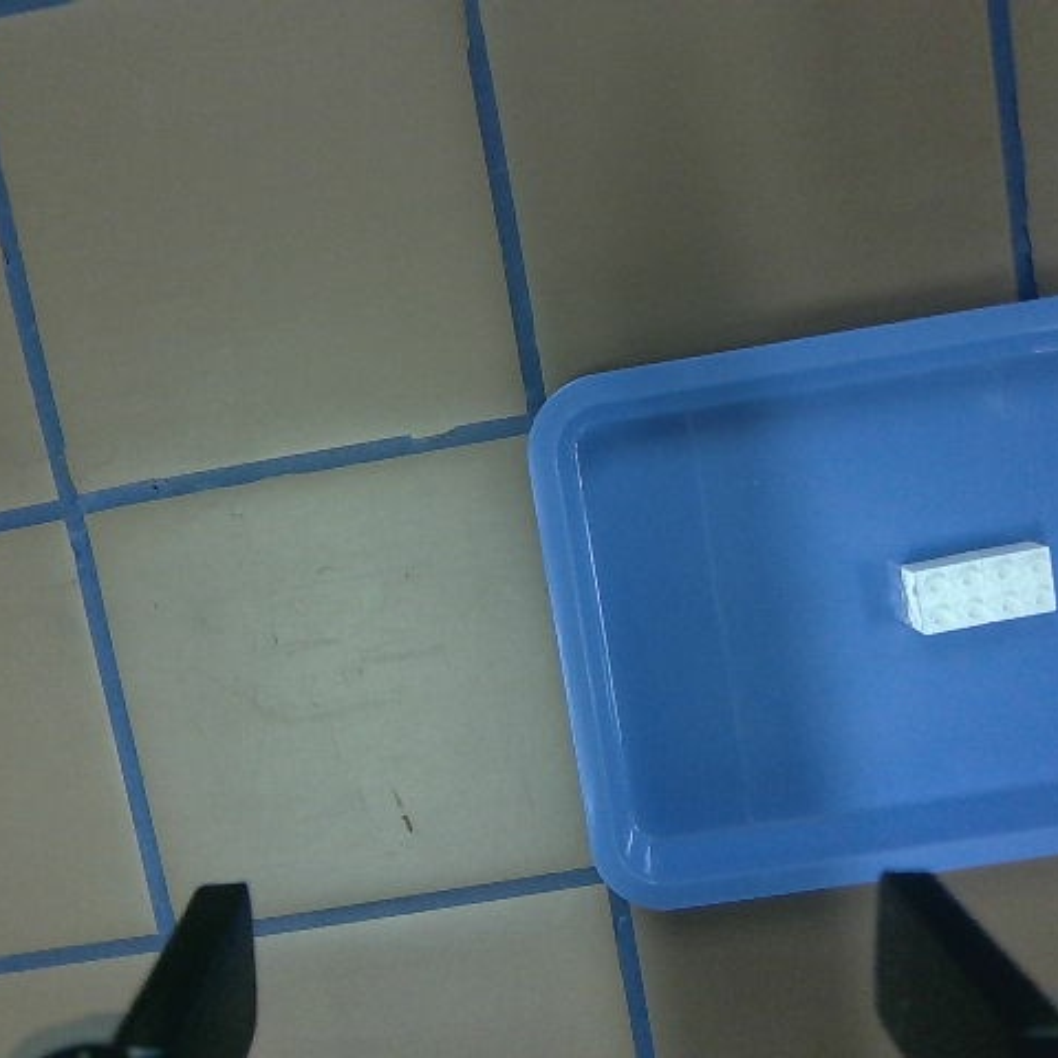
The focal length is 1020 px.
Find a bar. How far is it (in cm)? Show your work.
Position in the image: (977, 589)
Opposite edges: (970, 553), (983, 624)
Size in the image = sqrt((983 - 970)^2 + (624 - 553)^2) = 72 px
True size: about 3.5 cm
Depth = focal length * true size / size in the image = 1020 * 3.5 / 72 = 49.6 cm
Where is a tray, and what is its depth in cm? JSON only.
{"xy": [737, 706], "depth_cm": 52.1}
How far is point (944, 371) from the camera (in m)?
0.494
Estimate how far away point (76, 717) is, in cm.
53.4
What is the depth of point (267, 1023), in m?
0.555
